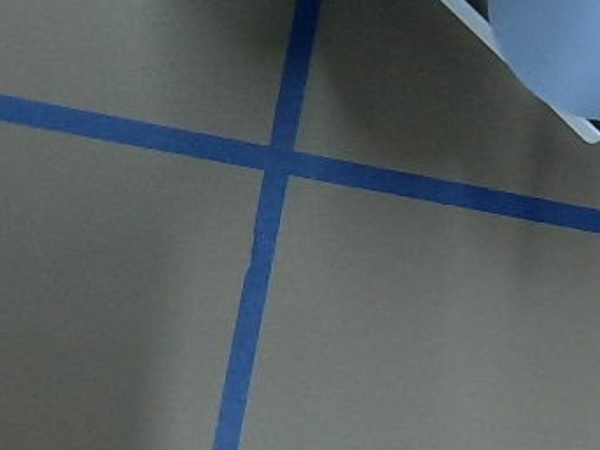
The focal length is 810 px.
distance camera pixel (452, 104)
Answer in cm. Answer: 33.9
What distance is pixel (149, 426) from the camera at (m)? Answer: 0.328
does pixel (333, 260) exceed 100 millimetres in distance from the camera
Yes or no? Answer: Yes.
